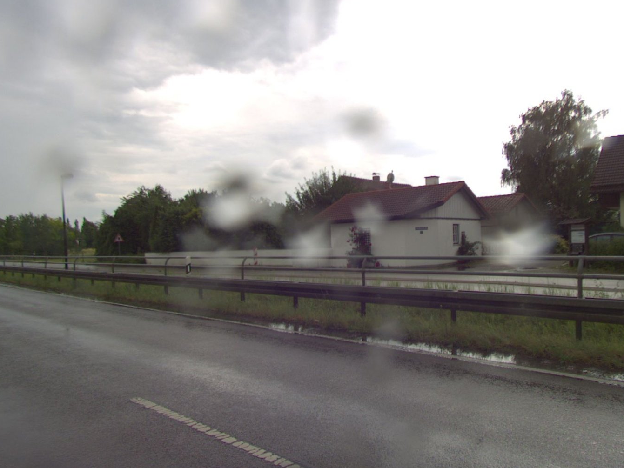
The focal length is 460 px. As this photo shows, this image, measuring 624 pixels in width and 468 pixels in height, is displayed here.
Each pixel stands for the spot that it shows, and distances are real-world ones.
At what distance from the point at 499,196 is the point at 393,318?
3267 cm

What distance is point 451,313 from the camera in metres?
8.58

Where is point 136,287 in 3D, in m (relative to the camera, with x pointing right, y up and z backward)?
(-6.37, -1.90, -17.38)

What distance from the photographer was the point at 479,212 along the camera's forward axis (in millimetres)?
28733

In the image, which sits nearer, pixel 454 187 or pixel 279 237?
pixel 454 187

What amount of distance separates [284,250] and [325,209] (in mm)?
7036

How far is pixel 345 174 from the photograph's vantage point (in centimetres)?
3605

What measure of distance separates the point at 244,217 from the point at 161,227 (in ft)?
30.8

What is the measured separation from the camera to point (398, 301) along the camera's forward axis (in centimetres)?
808

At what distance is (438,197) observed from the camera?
25160 mm

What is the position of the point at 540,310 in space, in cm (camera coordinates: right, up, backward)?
(326, -105, -637)

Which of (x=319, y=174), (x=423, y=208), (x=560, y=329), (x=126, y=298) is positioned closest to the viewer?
(x=560, y=329)

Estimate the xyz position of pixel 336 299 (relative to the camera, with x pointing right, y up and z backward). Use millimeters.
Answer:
(500, -1248, -9098)

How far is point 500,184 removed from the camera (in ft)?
184

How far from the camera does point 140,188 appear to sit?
51.6 meters

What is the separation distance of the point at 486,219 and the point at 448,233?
4.76 metres

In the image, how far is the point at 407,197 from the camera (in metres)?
27.3

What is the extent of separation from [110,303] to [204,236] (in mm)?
17579

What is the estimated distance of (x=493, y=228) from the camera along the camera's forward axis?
36010 millimetres

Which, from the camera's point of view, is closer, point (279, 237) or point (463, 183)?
point (463, 183)

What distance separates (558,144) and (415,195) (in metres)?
29.9

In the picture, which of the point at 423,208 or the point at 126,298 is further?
the point at 423,208

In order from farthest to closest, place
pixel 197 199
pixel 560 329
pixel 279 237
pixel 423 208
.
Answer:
pixel 197 199, pixel 279 237, pixel 423 208, pixel 560 329
